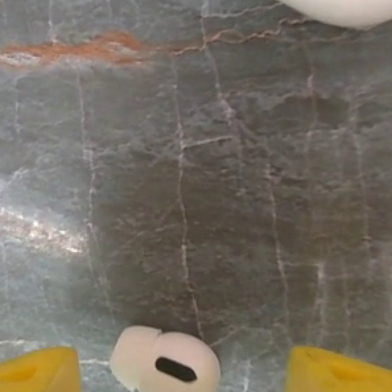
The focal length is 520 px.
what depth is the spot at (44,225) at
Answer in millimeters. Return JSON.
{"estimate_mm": 106}
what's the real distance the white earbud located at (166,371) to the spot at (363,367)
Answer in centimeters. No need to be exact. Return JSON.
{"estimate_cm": 4}
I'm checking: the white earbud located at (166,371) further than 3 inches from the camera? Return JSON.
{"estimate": true}
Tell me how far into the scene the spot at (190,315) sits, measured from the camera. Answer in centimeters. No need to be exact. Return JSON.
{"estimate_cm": 11}
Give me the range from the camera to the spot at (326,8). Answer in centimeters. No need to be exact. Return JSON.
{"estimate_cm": 8}
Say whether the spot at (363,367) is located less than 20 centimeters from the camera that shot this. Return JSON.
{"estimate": true}
